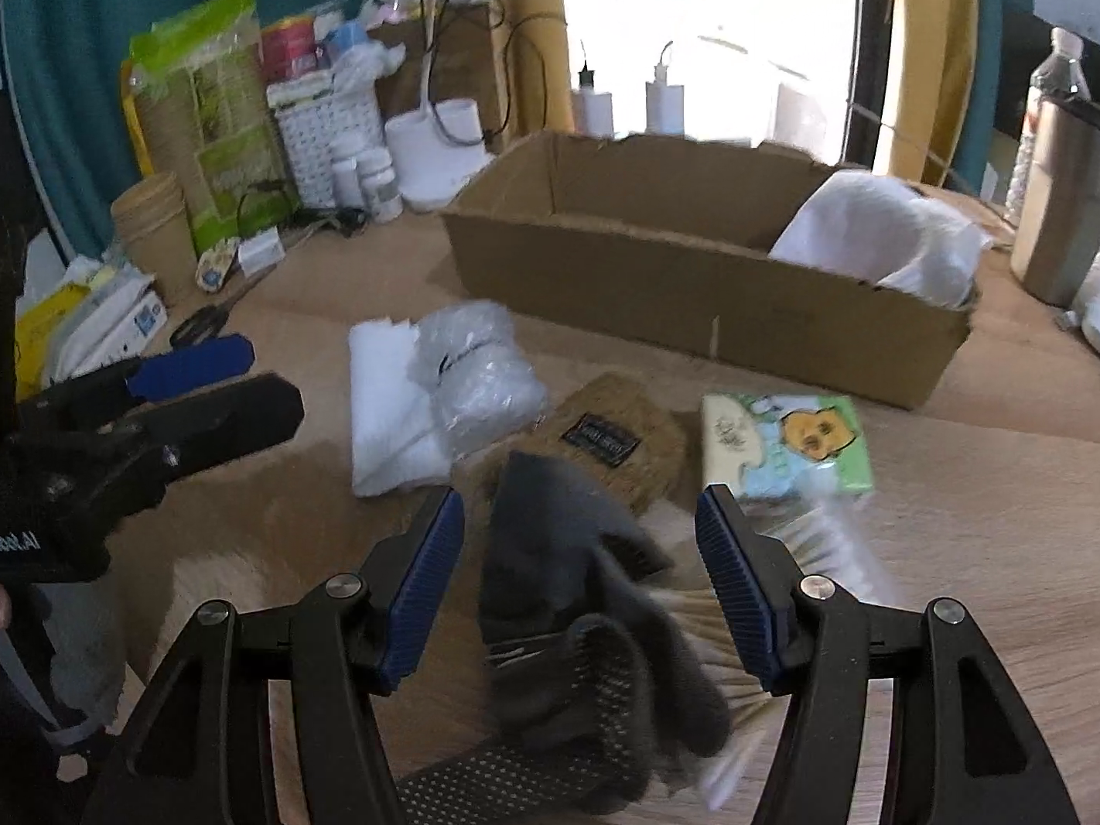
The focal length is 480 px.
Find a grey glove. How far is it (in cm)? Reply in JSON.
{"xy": [579, 597], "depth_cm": 12.1}
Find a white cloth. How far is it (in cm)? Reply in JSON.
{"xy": [888, 234], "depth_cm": 18.2}
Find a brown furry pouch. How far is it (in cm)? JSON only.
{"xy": [617, 443], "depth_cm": 16.2}
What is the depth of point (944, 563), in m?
0.134
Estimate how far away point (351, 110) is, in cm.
35.4
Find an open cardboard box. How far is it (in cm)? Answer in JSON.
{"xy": [664, 296], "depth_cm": 20.7}
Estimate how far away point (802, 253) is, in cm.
21.9
